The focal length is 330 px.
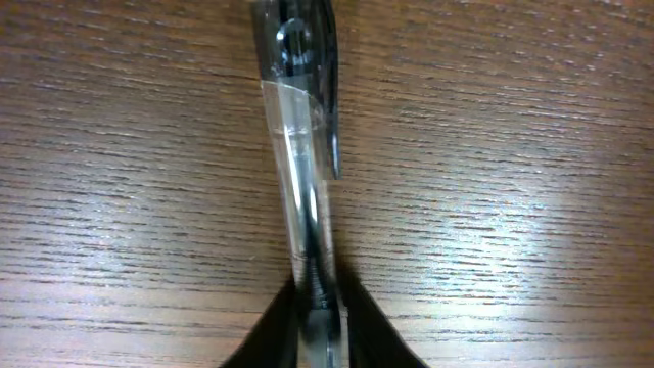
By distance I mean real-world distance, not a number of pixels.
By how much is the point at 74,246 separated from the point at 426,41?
10.3cm

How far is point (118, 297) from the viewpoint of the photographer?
0.322ft

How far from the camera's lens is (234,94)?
0.07 m

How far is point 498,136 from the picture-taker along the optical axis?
0.258 ft

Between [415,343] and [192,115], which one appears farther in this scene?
[415,343]

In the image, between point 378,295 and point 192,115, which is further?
point 378,295

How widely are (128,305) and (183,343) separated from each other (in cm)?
2.3

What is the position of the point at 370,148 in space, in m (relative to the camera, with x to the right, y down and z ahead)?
(0.010, -0.009, 0.079)

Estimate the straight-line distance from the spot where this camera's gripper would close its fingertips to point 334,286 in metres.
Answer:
0.007

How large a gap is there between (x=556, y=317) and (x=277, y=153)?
0.11m

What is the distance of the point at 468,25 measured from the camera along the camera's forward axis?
6.7 cm

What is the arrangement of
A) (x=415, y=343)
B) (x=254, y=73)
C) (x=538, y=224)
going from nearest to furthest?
(x=254, y=73), (x=538, y=224), (x=415, y=343)

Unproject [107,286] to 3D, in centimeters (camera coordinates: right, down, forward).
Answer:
(-6.4, 3.0, 9.6)

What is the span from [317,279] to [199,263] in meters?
0.03

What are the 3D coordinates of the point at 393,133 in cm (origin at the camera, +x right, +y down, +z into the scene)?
(1.5, -1.2, 7.8)

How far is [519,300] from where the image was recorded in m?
0.10

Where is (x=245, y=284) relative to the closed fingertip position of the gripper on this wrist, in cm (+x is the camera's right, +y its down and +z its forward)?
(-2.3, -0.4, 0.3)

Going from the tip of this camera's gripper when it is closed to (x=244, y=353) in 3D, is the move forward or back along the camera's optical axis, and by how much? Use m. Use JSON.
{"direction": "back", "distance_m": 0.036}

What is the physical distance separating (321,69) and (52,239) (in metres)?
0.08

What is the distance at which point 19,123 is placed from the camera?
0.07 meters

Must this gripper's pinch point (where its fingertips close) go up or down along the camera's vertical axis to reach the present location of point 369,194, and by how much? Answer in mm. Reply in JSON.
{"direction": "up", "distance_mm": 31}

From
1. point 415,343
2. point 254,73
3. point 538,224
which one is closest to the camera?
point 254,73

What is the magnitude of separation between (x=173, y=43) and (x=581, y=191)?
0.10m

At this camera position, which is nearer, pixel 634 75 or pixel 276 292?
pixel 634 75

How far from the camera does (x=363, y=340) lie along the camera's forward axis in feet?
0.21

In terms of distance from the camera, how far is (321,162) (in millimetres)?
77

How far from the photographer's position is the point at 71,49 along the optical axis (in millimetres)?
67
